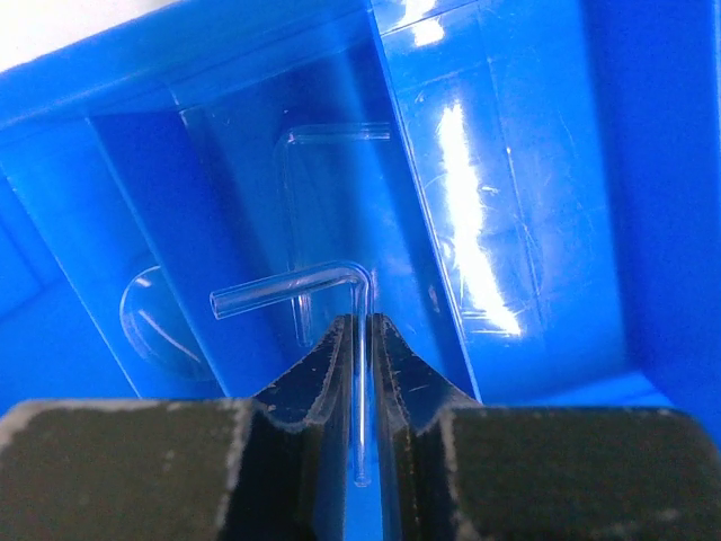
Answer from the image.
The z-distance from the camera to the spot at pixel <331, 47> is 162 millimeters.
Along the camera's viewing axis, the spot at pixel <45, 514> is 30 millimeters out.
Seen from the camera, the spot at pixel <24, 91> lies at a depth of 99 millimeters.
